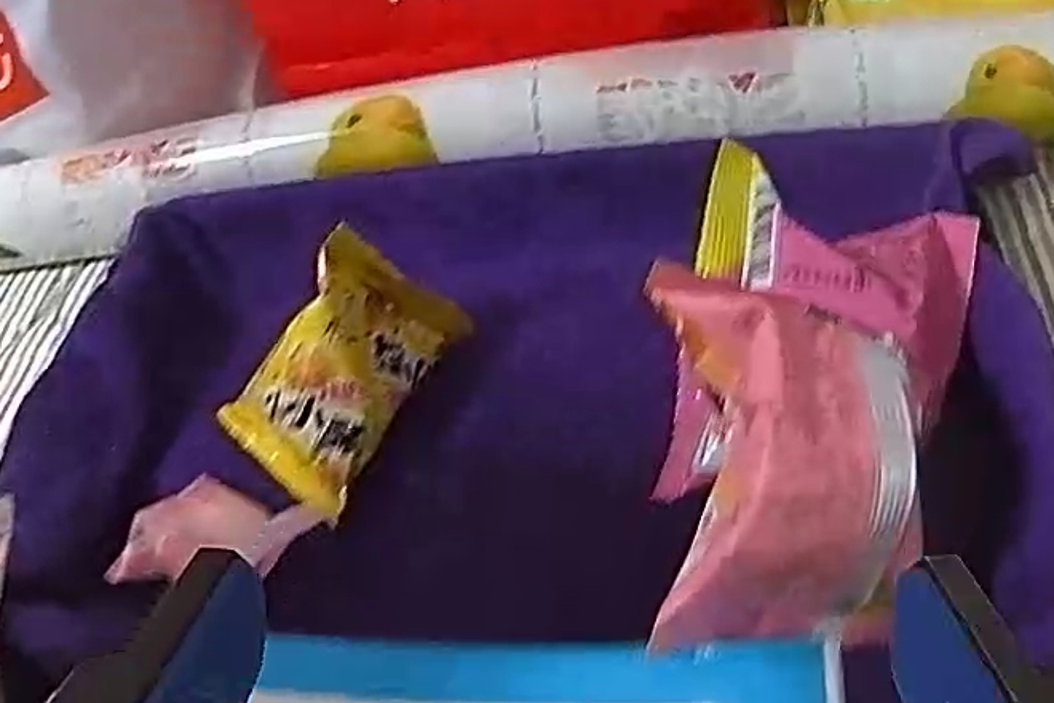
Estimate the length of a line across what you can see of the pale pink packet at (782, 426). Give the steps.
Actual span ≈ 7.6 cm
Edge pixels: (781, 295), (785, 637)
Span in pixels = √((785 - 781)² + (637 - 295)²) = 342 px
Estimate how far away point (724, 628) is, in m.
0.20
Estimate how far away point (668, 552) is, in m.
0.28
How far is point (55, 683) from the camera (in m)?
0.25
